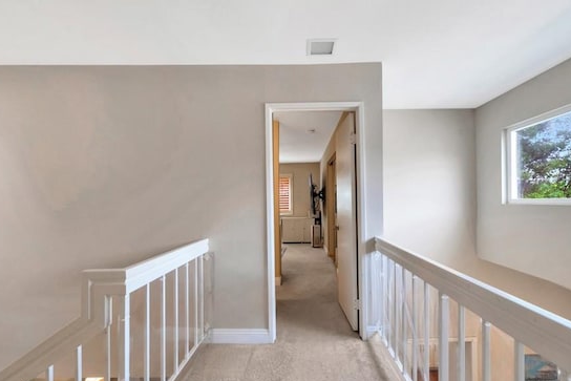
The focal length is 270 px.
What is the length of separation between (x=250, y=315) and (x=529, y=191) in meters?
3.18

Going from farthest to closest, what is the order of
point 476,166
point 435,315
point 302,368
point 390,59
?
point 476,166, point 435,315, point 390,59, point 302,368

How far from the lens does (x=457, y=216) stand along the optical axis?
11.2 feet

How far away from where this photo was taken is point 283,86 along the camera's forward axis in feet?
7.34

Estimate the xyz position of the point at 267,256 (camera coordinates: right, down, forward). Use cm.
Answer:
(-14, 54, 223)

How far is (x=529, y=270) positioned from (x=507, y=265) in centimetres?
28

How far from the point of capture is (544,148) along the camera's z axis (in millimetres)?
2606

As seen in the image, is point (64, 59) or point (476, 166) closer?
point (64, 59)

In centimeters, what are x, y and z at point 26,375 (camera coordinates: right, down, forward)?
(-107, 77, 121)

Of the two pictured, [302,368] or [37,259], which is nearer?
[302,368]

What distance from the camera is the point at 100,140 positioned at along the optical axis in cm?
233

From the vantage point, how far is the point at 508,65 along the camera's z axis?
2.25 meters

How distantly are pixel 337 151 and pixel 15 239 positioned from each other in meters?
2.92

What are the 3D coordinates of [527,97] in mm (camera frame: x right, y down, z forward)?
(2509, -966, 2612)

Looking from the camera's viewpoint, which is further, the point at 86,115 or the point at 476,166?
the point at 476,166

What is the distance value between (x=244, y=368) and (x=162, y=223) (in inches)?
49.2

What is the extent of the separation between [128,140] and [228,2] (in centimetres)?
136

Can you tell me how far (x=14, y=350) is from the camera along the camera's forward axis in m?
2.31

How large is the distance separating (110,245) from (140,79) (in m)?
1.36

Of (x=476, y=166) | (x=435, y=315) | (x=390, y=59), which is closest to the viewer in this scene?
(x=390, y=59)

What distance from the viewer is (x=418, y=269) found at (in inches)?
54.4

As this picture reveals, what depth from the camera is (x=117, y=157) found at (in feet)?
7.57

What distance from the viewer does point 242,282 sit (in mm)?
2230
